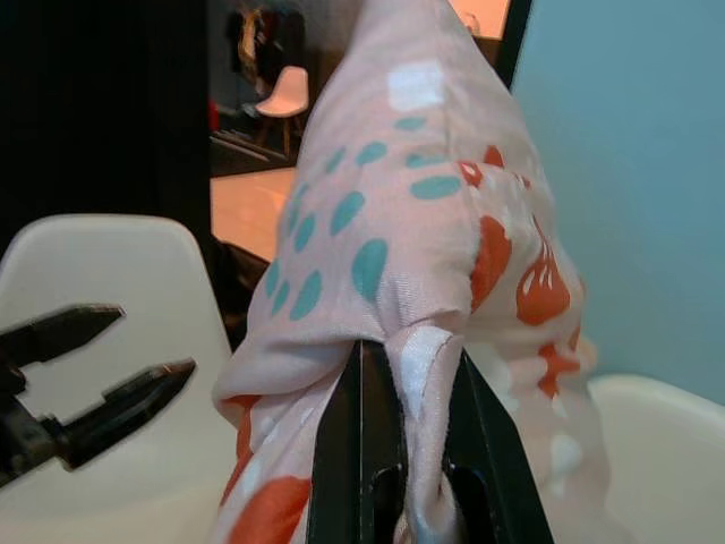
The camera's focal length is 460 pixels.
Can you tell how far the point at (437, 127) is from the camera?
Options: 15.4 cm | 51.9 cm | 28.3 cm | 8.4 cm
15.4 cm

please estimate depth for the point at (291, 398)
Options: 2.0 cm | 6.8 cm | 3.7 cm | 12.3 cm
12.3 cm

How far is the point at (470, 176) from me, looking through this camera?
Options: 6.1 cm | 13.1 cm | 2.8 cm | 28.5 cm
13.1 cm

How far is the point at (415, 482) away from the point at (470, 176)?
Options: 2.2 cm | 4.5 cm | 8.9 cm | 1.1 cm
8.9 cm

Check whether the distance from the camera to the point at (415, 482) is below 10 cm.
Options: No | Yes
Yes

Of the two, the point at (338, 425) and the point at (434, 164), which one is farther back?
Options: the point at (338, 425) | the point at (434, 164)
the point at (434, 164)

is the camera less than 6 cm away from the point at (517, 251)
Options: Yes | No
No

